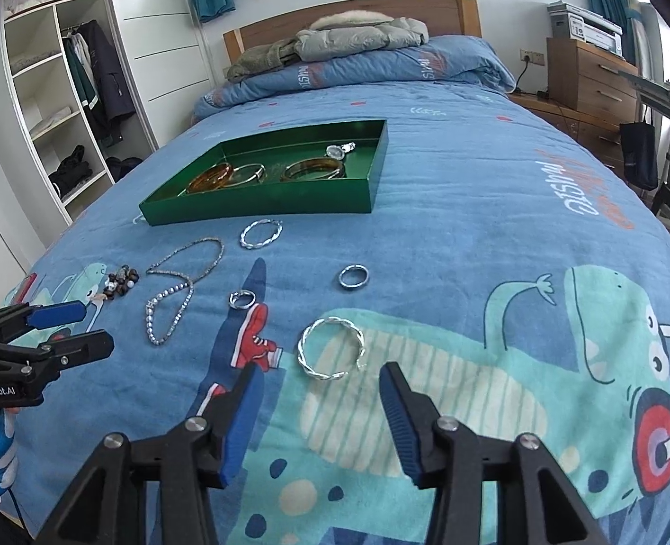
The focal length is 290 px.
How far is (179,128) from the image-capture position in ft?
4.712

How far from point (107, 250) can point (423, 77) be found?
1.276 m

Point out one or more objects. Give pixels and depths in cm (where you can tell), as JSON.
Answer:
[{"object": "twisted silver bangle", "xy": [242, 238]}, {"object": "open wardrobe", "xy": [65, 114]}, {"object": "twisted silver cuff", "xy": [300, 350], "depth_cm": 16.4}]

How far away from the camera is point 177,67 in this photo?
1.287m

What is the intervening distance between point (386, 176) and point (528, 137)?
338 millimetres

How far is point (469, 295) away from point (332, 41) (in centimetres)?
132.0

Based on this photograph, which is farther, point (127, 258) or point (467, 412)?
point (127, 258)

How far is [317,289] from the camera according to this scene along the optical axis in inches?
7.70

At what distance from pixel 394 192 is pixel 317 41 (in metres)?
1.204

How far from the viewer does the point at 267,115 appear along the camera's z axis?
0.765 meters

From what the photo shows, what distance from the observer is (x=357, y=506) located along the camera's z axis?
0.098 meters

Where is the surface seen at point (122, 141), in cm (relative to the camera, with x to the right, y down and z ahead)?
(-126.2, -82.1, 127.3)

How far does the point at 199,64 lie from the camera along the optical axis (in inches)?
57.61

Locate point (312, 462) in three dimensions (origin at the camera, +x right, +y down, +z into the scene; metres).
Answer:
(-0.010, 0.091, 0.119)

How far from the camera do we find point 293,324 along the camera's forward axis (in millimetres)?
178

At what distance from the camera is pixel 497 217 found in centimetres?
22.4

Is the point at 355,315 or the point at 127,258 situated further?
the point at 127,258

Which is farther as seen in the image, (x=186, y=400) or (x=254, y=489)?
(x=186, y=400)
